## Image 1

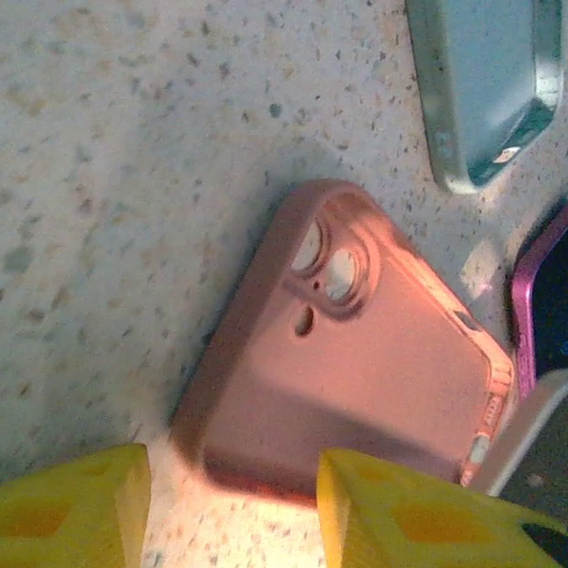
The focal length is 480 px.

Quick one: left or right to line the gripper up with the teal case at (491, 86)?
Right.

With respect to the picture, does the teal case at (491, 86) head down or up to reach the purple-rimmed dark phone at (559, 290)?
Down.

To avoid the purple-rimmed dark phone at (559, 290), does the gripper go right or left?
Left.

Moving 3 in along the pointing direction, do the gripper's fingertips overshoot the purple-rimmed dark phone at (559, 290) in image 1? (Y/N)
N.

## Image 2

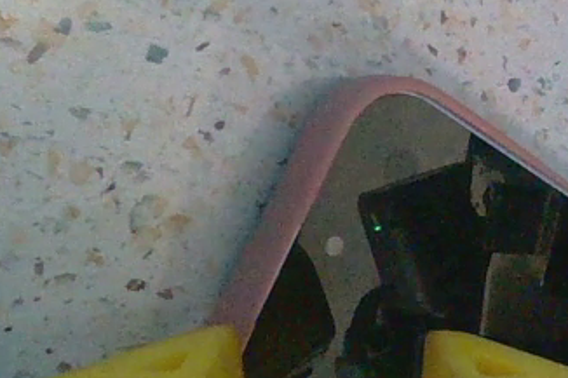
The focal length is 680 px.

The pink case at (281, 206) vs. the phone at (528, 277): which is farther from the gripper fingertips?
The phone.

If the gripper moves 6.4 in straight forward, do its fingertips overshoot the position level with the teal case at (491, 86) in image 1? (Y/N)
Y.

